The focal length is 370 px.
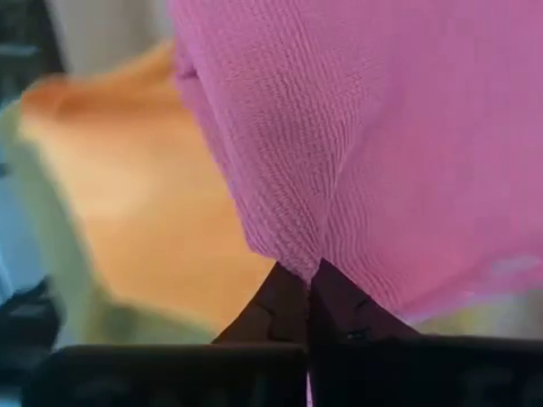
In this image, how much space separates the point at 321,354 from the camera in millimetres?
75

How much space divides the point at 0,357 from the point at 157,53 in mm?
364

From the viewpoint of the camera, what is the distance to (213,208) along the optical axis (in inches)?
8.70

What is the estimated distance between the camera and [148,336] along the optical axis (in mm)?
290

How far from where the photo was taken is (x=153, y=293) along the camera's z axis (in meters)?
0.247

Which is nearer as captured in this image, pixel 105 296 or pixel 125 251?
pixel 125 251

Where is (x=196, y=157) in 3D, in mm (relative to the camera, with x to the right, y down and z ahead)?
(-44, -27, 214)

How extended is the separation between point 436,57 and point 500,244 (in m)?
0.106

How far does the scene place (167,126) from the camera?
21.0 cm

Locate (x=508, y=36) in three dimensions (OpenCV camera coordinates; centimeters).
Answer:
(11.7, -8.3, 18.6)

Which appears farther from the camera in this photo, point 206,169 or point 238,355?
point 206,169

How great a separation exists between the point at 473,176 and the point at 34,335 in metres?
0.413

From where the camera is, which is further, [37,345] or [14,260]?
[14,260]

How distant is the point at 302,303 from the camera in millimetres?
81

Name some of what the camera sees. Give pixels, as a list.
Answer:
- pink towel (391, 148)

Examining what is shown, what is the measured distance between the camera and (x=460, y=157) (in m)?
0.193

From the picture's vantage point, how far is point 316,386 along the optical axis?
8.0 centimetres

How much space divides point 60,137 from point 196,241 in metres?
0.103
